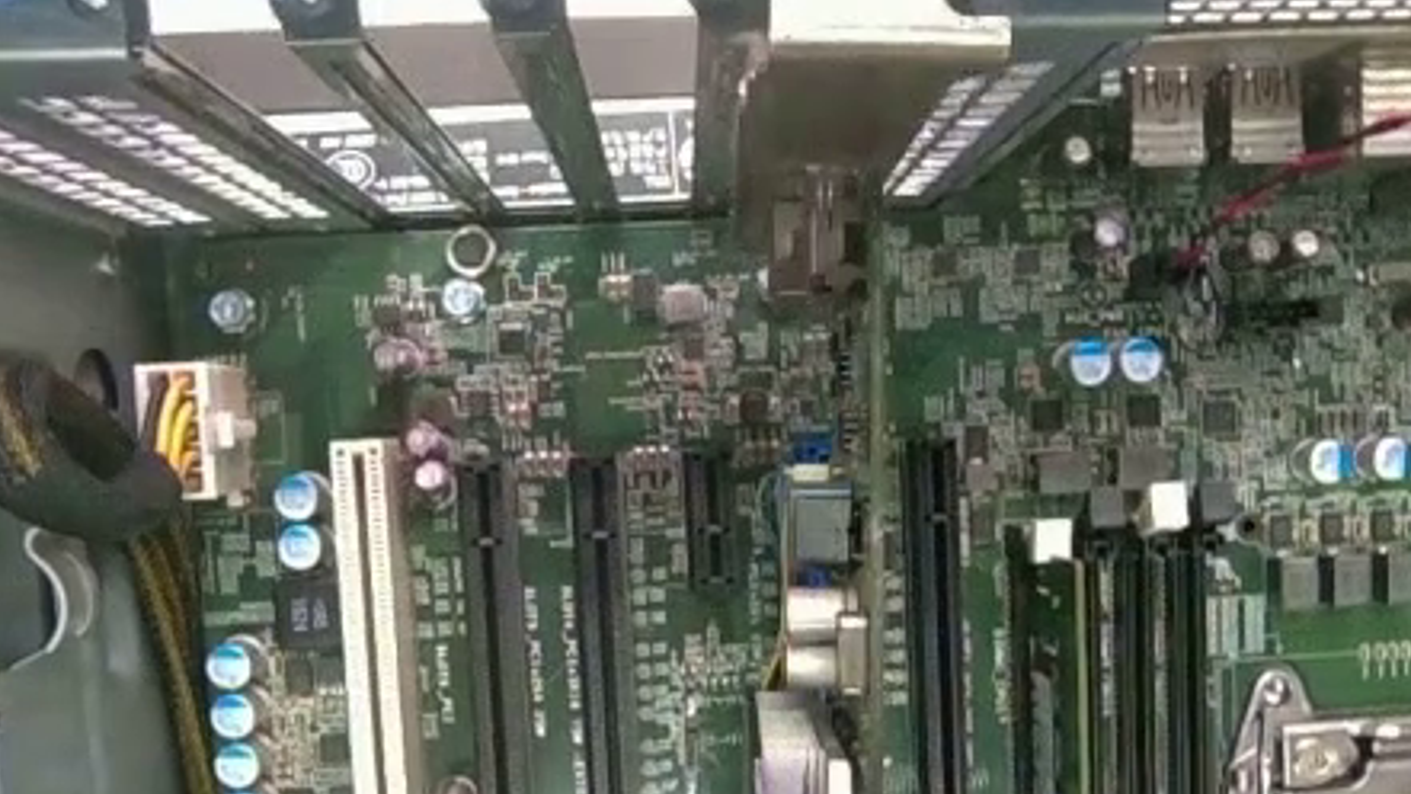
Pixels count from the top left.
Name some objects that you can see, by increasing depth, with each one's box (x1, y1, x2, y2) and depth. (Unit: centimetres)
1. blue capacitor: [205, 637, 269, 692]; 22.5 cm
2. blue capacitor: [208, 692, 266, 743]; 22.5 cm
3. blue capacitor: [272, 471, 330, 522]; 22.6 cm
4. black pcie slot: [682, 451, 733, 589]; 22.6 cm
5. blue capacitor: [275, 522, 326, 573]; 22.6 cm
6. blue capacitor: [1059, 336, 1113, 391]; 22.9 cm
7. blue capacitor: [1117, 336, 1165, 384]; 23.0 cm

